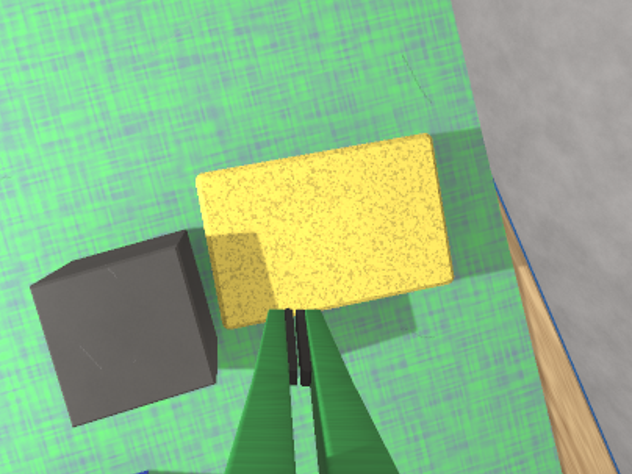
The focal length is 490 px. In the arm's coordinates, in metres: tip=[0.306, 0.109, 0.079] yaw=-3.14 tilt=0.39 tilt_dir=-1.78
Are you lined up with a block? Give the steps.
Block: pixel (127, 327)
Spot straight below the gripper: (271, 274)
Offset right in the picture ~ -0.054 m
Offset up in the picture ~ -0.015 m
Picture right, in the arm's axes = (cos(yaw), sin(yaw)) = (cos(-3.14), sin(-3.14)) = (-1.000, -0.002)
Picture up, in the arm's axes = (-sin(yaw), cos(yaw)) = (0.002, -1.000)
Move = offset right * picture right + offset up * picture up = -0.054 * (-1.000, -0.002) + (-0.015) * (0.002, -1.000) = (0.054, 0.015) m
Target = tip + move = (0.306, 0.109) + (0.054, 0.015) = (0.360, 0.124) m
Distance to move = sqrt(0.054**2 + 0.015**2) = 0.056 m
Lined up (within 0.02 m)? 0.056 >= 0.02, so no
